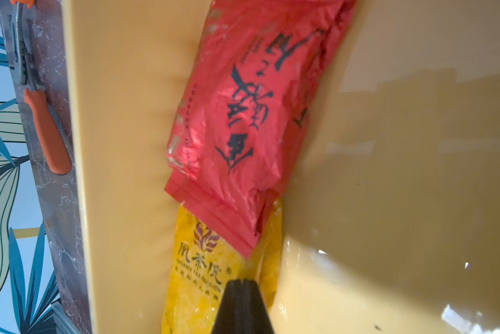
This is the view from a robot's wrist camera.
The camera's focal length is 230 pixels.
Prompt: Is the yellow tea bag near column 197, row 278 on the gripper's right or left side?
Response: Easy: left.

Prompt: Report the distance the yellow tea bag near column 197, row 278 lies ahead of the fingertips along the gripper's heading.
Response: Something like 12 millimetres.

